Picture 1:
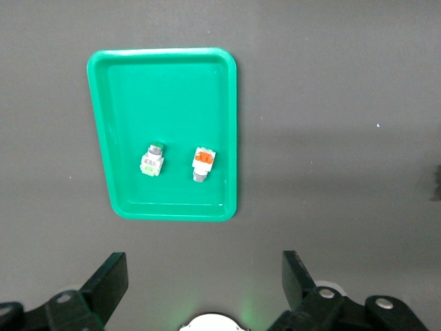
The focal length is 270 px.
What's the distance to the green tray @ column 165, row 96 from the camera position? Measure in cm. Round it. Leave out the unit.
50
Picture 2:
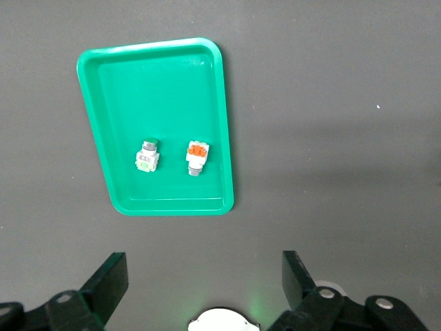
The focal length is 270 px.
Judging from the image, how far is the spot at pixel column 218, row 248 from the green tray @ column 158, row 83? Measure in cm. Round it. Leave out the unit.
38
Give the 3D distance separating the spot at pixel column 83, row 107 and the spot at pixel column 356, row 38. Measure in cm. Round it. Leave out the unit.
51
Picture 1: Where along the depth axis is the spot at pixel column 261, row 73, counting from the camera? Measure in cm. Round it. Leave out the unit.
47
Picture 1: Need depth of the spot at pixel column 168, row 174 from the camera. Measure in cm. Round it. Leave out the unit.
56
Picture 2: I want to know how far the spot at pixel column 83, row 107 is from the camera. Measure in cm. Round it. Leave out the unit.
53
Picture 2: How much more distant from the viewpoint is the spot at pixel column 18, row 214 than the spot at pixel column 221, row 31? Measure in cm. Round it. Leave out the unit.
21
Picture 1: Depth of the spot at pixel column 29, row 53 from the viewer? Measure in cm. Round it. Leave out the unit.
49
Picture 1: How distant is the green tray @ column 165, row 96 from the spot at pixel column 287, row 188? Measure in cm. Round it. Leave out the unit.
30
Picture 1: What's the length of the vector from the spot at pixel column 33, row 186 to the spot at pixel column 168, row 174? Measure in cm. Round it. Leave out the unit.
31
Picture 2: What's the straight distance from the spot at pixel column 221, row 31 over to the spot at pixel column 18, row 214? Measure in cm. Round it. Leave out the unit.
64
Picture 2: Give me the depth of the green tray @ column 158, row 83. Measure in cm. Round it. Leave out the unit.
49
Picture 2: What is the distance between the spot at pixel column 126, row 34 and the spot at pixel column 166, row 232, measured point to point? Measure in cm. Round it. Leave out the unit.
41
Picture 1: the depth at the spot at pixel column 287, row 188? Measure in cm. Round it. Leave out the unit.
55
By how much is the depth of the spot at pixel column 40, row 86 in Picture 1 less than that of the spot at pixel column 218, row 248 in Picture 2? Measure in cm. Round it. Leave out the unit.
10
